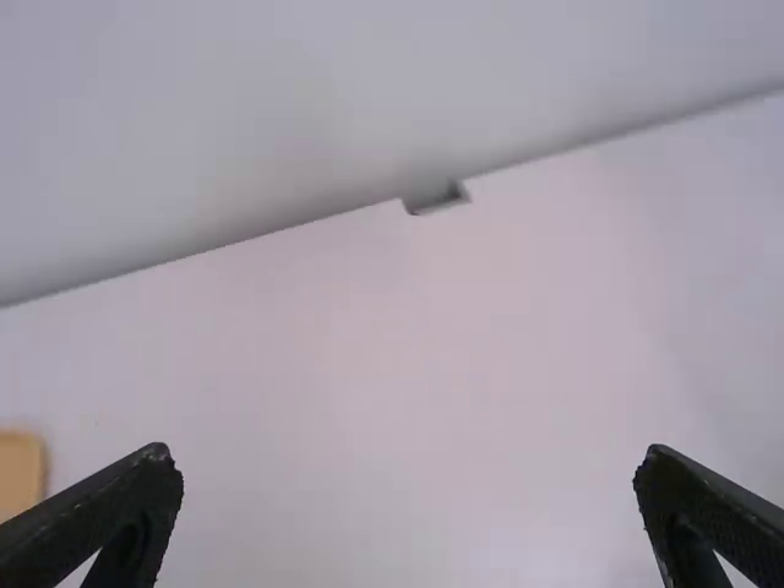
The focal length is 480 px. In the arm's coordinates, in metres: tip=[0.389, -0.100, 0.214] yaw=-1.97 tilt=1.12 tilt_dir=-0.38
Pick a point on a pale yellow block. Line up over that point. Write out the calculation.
Pale yellow block: at (20, 447)
Spot straight below the gripper: below the picture
Error right in the picture ~ -0.291 m
Error up in the picture ~ 0.096 m
Picture right, in the arm's axes = (cos(yaw), sin(yaw)) = (cos(-1.97), sin(-1.97)) = (-0.389, -0.921)
Picture up, in the arm's axes = (-sin(yaw), cos(yaw)) = (0.921, -0.389)
Move = error right * picture right + error up * picture up = -0.291 * (-0.389, -0.921) + 0.096 * (0.921, -0.389) = (0.202, 0.231) m
Target = tip + move = (0.389, -0.100) + (0.202, 0.231) = (0.591, 0.131) m
Distance to move = sqrt(0.202**2 + 0.231**2) = 0.307 m
Already lined up (within 0.02 m)? 0.307 >= 0.02, so no
